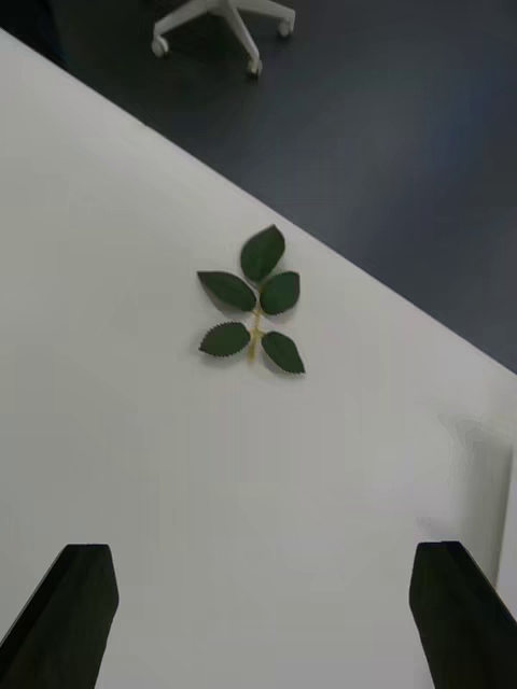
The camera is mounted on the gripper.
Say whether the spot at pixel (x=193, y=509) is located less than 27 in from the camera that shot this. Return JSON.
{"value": true}
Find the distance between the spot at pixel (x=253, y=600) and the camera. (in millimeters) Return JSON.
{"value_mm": 274}
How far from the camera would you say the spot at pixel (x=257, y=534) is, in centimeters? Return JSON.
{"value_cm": 29.2}
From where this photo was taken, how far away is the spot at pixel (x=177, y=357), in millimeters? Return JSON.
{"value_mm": 339}
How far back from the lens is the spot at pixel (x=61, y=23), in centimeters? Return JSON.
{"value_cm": 166.0}
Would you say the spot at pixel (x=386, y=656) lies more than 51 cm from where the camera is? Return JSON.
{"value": false}
